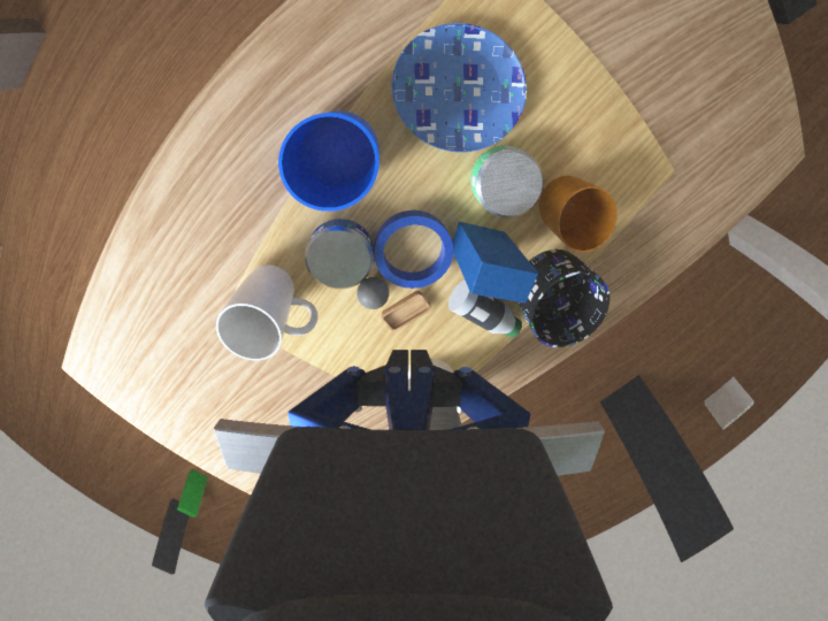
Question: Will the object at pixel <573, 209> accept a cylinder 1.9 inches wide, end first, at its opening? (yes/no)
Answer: Yes

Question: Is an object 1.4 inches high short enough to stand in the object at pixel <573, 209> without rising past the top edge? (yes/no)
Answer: Yes

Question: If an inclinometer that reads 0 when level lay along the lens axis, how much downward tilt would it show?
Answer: 56 deg

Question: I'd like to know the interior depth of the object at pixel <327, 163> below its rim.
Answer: 3.3 inches

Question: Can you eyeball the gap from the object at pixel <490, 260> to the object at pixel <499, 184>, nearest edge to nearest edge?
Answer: 1.0 inches

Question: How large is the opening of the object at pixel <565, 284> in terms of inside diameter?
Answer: 4.4 inches

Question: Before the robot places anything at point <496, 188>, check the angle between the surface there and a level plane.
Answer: 0 deg

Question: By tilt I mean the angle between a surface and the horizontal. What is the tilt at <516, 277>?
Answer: 0 deg

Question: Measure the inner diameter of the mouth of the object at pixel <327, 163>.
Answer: 3.5 inches

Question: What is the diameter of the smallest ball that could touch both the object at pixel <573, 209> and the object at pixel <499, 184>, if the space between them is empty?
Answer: 0.6 inches

